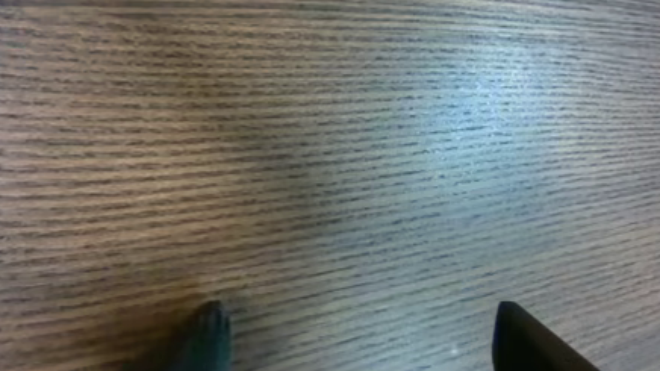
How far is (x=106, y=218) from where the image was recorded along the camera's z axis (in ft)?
0.305

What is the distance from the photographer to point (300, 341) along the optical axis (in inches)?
4.52

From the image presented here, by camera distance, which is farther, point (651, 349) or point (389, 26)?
point (651, 349)

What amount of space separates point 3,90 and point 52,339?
0.044m

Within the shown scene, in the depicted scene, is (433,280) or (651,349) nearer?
(433,280)

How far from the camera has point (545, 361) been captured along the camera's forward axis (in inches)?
2.73

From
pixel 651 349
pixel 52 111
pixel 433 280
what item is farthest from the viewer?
pixel 651 349

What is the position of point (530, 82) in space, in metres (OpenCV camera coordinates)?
(0.057, -0.029, 0.134)

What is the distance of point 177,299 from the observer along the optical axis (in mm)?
101

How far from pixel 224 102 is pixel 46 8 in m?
0.033

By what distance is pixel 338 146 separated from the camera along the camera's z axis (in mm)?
111

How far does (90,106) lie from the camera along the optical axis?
0.088 meters

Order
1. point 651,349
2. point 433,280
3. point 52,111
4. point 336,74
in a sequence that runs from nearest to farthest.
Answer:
point 52,111
point 336,74
point 433,280
point 651,349

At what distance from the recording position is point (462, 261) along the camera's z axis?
5.22 inches

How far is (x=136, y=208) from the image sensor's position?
3.73 inches

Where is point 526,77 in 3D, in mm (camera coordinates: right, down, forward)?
(55, -30, 133)

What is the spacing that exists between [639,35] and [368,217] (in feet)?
0.377

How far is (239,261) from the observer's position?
0.345ft

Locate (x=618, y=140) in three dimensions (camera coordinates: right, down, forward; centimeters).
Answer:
(9.6, -1.5, 15.5)

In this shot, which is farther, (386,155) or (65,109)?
(386,155)

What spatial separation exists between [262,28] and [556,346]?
0.078 metres

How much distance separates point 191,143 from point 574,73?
112 millimetres
